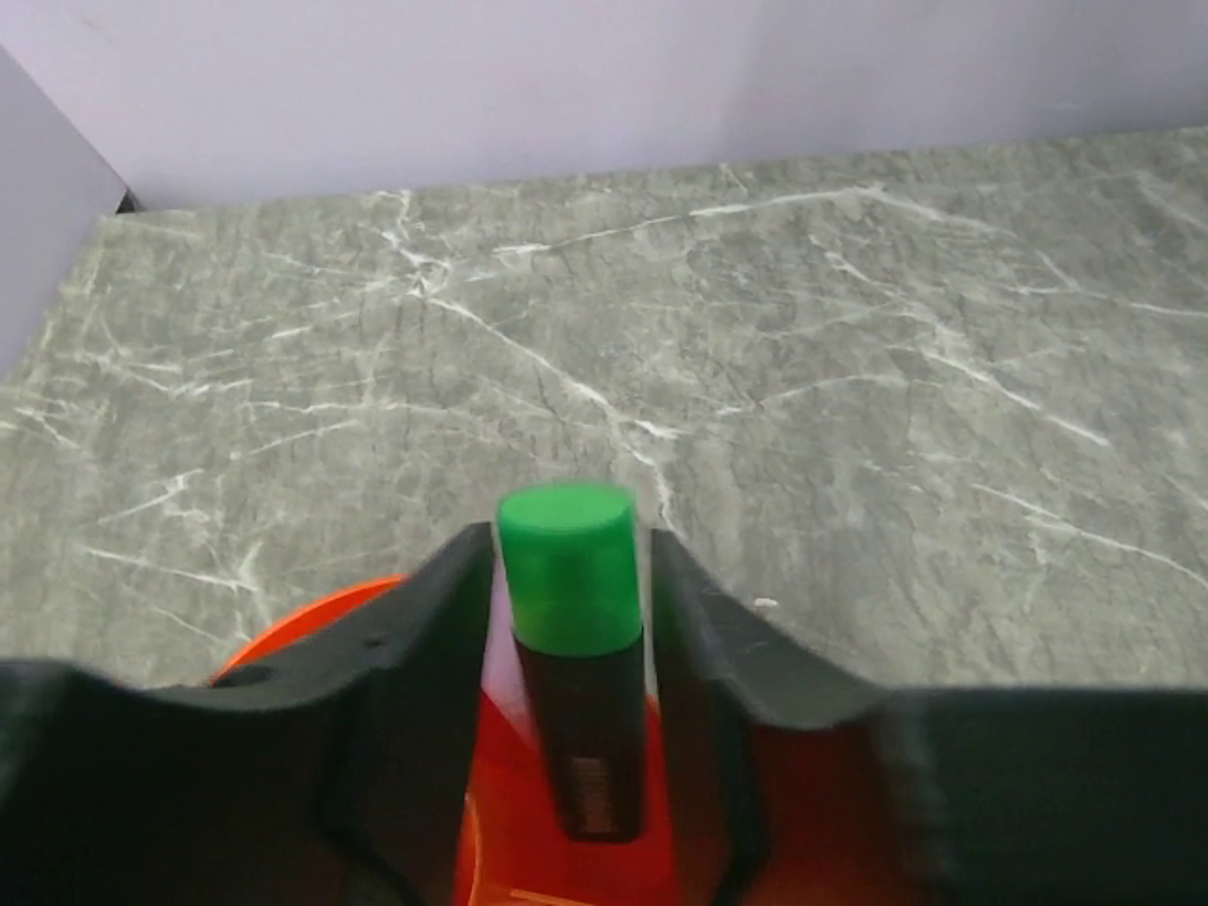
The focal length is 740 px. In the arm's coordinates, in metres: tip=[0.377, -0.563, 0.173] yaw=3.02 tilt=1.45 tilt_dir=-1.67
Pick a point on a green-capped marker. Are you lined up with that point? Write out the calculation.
Green-capped marker: pixel (569, 536)
Spot straight below the gripper: (572, 545)
Offset right in the image ≈ 0.004 m
Offset up in the image ≈ -0.007 m
Image right, in the arm's axes = (cos(yaw), sin(yaw)) = (cos(3.02), sin(3.02)) = (-0.993, 0.121)
Image up, in the arm's axes = (-sin(yaw), cos(yaw)) = (-0.121, -0.993)
Move = offset right * image right + offset up * image up = 0.004 * (-0.993, 0.121) + (-0.007) * (-0.121, -0.993) = (-0.003, 0.007) m
Target = tip + move = (0.377, -0.563) + (-0.003, 0.007) = (0.374, -0.556) m
Length of the move = sqrt((-0.003)^2 + 0.007^2) = 0.008 m
Lined up (within 0.02 m)? 0.008 < 0.02, so yes
